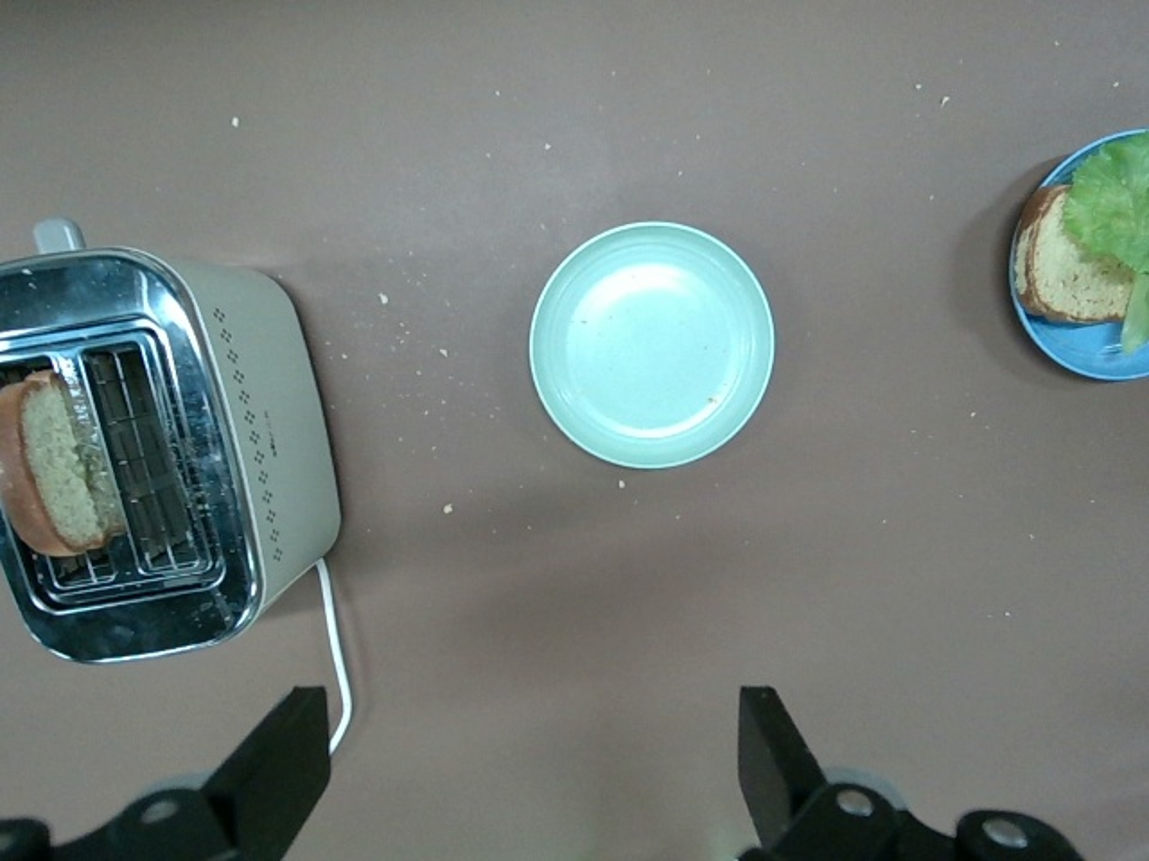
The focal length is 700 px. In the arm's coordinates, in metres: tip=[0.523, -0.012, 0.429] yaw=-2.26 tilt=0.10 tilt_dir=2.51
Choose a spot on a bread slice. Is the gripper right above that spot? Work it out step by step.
Bread slice: pixel (61, 506)
Spot straight below the gripper: (564, 418)
Gap right in the image ~ -0.280 m
Gap up in the image ~ -0.014 m
Image right, in the arm's axes = (cos(yaw), sin(yaw)) = (cos(-2.26), sin(-2.26)) = (-0.636, -0.772)
Image up, in the arm's axes = (-sin(yaw), cos(yaw)) = (0.772, -0.636)
Move = gap right * image right + gap up * image up = -0.280 * (-0.636, -0.772) + (-0.014) * (0.772, -0.636) = (0.167, 0.225) m
Goal = tip + move = (0.523, -0.012) + (0.167, 0.225) = (0.690, 0.213) m
Length of the move = sqrt(0.167**2 + 0.225**2) = 0.280 m
Lined up (within 0.02 m)? 0.280 >= 0.02, so no
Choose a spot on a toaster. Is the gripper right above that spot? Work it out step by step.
Toaster: pixel (182, 363)
Spot straight below the gripper: (564, 418)
Gap right in the image ~ -0.219 m
Gap up in the image ~ 0.063 m
Image right, in the arm's axes = (cos(yaw), sin(yaw)) = (cos(-2.26), sin(-2.26)) = (-0.636, -0.772)
Image up, in the arm's axes = (-sin(yaw), cos(yaw)) = (0.772, -0.636)
Move = gap right * image right + gap up * image up = -0.219 * (-0.636, -0.772) + 0.063 * (0.772, -0.636) = (0.188, 0.129) m
Goal = tip + move = (0.523, -0.012) + (0.188, 0.129) = (0.711, 0.117) m
Length of the move = sqrt(0.188**2 + 0.129**2) = 0.228 m
Lined up (within 0.02 m)? 0.228 >= 0.02, so no
